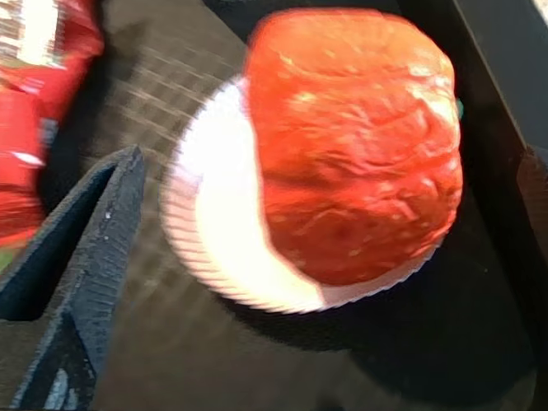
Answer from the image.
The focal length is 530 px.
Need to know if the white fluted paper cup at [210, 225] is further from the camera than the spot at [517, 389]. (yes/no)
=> Yes.
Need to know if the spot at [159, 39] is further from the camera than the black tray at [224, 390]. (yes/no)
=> Yes.
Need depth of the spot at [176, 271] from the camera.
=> Looking through the camera, the spot at [176, 271] is about 20.0 cm away.
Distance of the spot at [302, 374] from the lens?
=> The distance between the lens and the spot at [302, 374] is 16.9 cm.
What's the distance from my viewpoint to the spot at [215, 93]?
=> The z-distance from the camera to the spot at [215, 93] is 23.1 cm.
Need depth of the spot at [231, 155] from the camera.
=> From the lens, the spot at [231, 155] is about 20.1 cm away.
